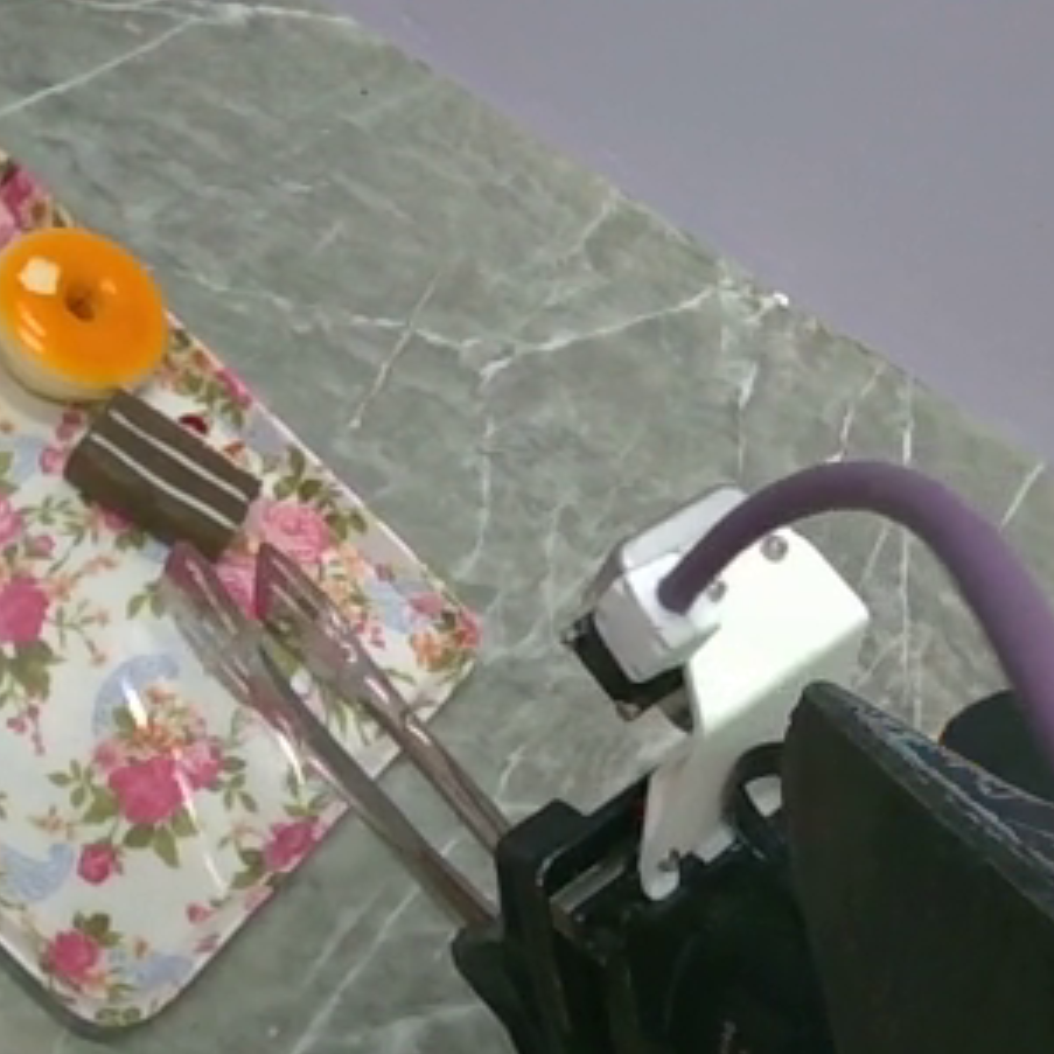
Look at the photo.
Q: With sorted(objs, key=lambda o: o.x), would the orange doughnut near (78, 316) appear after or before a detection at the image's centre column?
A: before
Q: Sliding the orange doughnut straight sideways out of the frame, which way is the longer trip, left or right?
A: right
